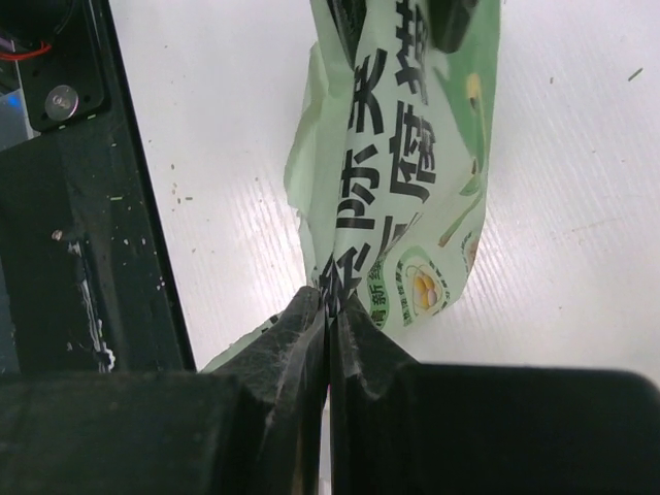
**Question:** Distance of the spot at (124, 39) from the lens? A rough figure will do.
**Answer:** The camera is 36 centimetres from the spot at (124, 39).

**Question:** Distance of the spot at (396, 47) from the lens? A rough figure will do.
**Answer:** The camera is 12 centimetres from the spot at (396, 47).

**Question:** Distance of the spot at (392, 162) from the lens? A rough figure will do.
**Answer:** The camera is 13 centimetres from the spot at (392, 162).

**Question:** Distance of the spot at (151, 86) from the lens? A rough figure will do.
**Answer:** The camera is 35 centimetres from the spot at (151, 86).

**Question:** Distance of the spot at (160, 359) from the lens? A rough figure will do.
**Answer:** The camera is 33 centimetres from the spot at (160, 359).

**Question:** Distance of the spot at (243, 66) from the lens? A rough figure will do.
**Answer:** The camera is 34 centimetres from the spot at (243, 66).

